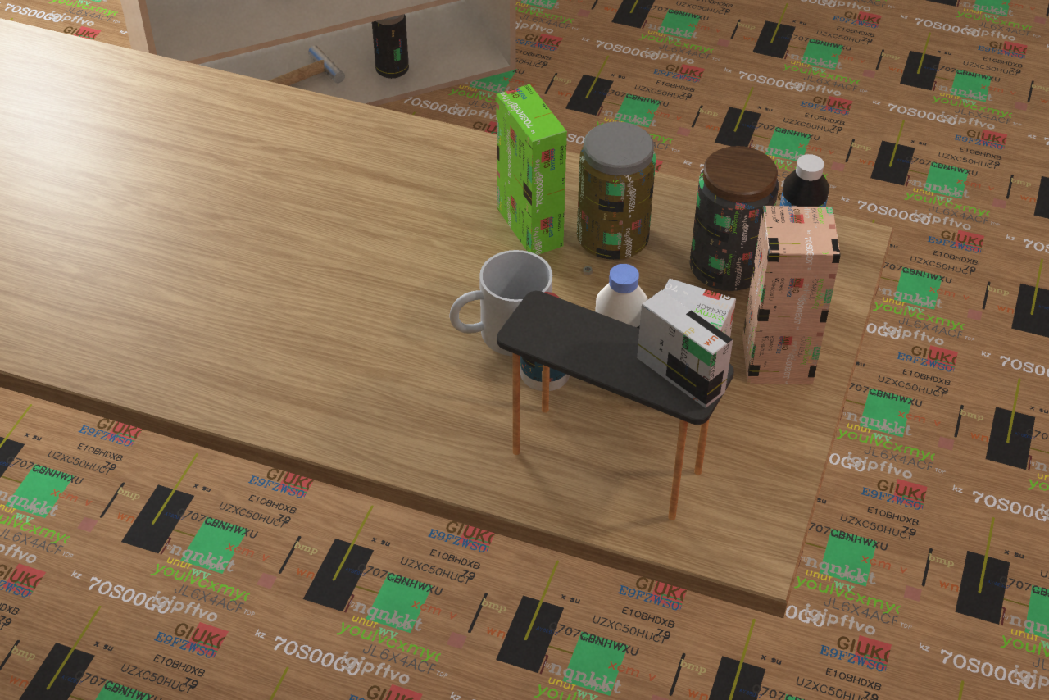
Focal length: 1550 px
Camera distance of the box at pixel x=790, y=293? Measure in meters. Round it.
1.6
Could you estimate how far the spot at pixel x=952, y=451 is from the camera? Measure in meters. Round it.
2.6
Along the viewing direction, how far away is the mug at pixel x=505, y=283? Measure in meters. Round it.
1.7
